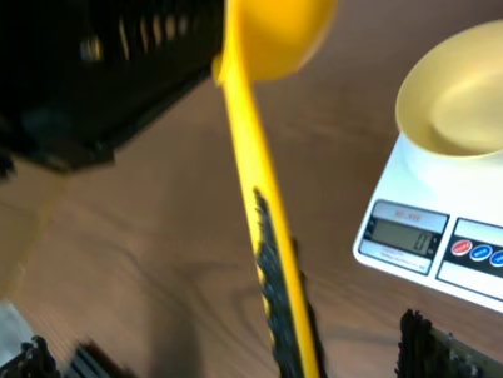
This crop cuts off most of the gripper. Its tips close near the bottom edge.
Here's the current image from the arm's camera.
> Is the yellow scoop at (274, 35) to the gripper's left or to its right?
Right.
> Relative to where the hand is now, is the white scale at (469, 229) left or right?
Right.
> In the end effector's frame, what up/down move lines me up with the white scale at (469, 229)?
Down by 2.7 in.
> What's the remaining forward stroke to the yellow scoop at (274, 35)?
Around 1.5 in.
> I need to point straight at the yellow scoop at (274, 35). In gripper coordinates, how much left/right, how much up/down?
Right by 0.6 in and up by 2.8 in.
